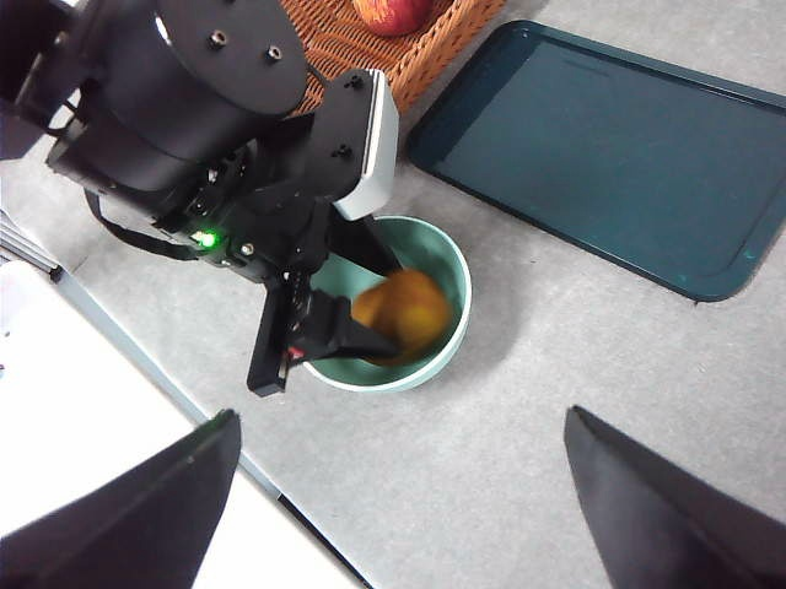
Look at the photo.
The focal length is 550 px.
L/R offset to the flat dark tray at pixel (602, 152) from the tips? Roughly 14.4 cm to the right.
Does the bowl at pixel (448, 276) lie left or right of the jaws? Right!
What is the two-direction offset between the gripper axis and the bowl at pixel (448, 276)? Shift 3.0 cm to the right and 5.0 cm down.
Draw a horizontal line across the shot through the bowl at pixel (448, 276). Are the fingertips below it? Yes.
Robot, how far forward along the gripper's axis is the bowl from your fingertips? Roughly 24.0 cm.
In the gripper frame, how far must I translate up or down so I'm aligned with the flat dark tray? 2.1 cm up in the tool frame.
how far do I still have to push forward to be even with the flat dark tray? 30.8 cm or so.
